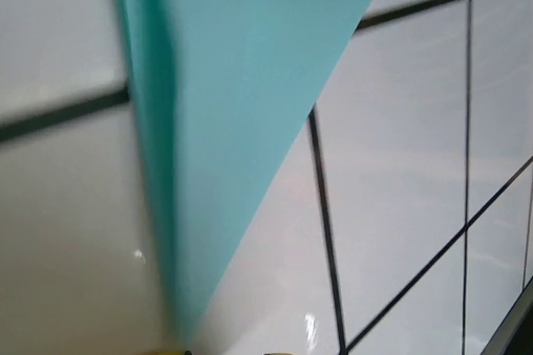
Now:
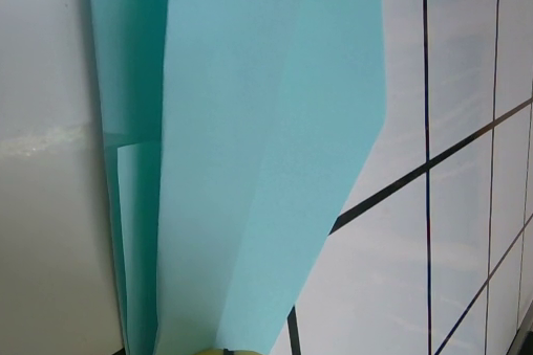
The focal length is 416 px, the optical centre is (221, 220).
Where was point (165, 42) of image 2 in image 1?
out of view
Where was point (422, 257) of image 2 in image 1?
[460, 100]
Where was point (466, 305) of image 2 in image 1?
[508, 176]
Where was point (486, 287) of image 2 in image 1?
[532, 164]
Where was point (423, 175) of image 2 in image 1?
[464, 1]
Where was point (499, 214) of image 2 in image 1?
out of view
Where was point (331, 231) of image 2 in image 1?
[355, 31]
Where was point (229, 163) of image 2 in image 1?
out of view
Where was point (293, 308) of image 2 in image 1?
[314, 106]
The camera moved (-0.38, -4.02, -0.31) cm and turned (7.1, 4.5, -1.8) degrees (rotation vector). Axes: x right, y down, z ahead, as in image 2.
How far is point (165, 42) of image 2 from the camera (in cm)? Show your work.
In image 1: out of view, so can't triangulate
Depth by eye ≈ 7.6 cm
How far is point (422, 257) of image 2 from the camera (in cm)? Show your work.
In image 1: (460, 100)
Lens distortion: small
Corrected for the turn = (460, 100) rotated by (-7.1, -4.5, 1.8) degrees = (416, 164)
Shift in y = 164 - 257 = -93 px
Pixels from centre = 164 - 220 = -56 px
Depth = (focal length × move down - pixels from centre × move ahead) / shift = (416 × (-4.02) - (-56) × (-0.31)) / (-93) = (-1672.32 - 17.36) / (-93) = -1689.68 / (-93) = 18.2 cm
